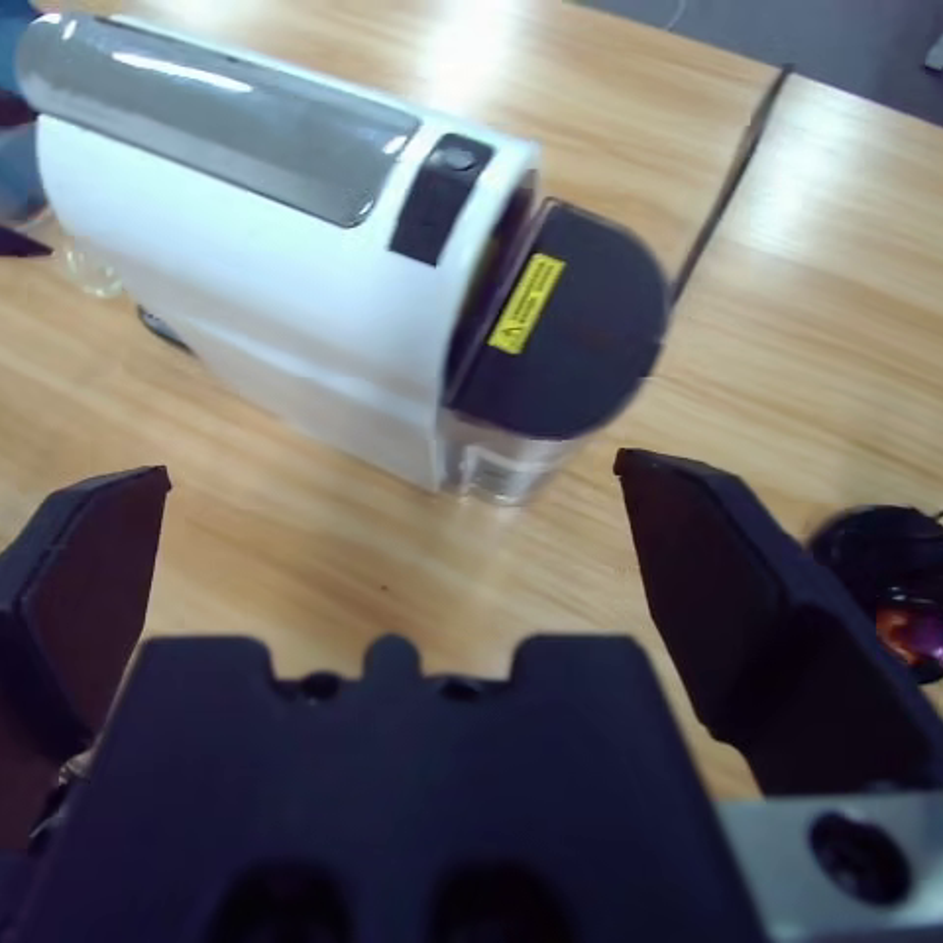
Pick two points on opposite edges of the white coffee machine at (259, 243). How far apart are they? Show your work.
Physical size ≈ 26.2 cm
Opposite edges: (41, 172), (646, 369)
Size in pixels = √((646 - 41)² + (369 - 172)²) = 636 px
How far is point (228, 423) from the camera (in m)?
0.430
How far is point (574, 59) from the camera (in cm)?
46.8
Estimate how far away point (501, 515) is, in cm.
39.5
